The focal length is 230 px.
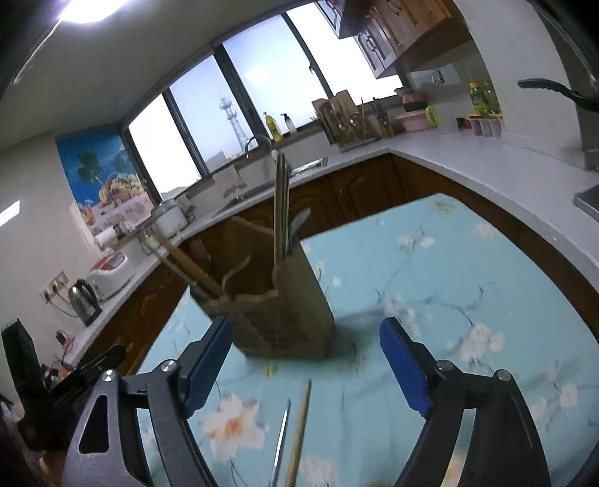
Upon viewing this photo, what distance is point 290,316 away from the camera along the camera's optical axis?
236 mm

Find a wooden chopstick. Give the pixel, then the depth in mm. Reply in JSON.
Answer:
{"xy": [300, 427], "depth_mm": 198}

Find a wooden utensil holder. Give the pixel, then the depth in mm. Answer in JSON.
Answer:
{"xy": [288, 311], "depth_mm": 231}

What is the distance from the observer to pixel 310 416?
8.13 inches

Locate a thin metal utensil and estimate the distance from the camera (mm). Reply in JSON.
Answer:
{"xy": [280, 438], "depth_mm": 192}

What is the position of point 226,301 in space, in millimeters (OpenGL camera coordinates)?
(-89, -50, -253)

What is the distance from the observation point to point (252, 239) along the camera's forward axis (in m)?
0.275

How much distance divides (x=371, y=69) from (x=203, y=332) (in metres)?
1.920

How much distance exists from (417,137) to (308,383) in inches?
49.33

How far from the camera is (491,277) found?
23.6cm

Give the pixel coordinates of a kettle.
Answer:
(84,301)

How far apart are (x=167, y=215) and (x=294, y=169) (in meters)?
1.110

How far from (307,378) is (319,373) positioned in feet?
0.056

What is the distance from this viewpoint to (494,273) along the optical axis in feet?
0.778

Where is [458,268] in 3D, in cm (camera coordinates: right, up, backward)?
(22.6, -1.7, -28.3)

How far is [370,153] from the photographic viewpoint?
1.082 meters

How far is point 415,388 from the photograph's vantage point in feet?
0.219

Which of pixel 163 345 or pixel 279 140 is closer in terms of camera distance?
pixel 163 345

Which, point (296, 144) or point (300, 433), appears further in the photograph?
point (296, 144)

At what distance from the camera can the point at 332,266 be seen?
440 millimetres

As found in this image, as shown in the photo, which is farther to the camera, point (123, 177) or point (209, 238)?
point (123, 177)

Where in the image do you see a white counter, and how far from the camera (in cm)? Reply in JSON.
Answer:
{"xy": [486, 165], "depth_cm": 40.0}
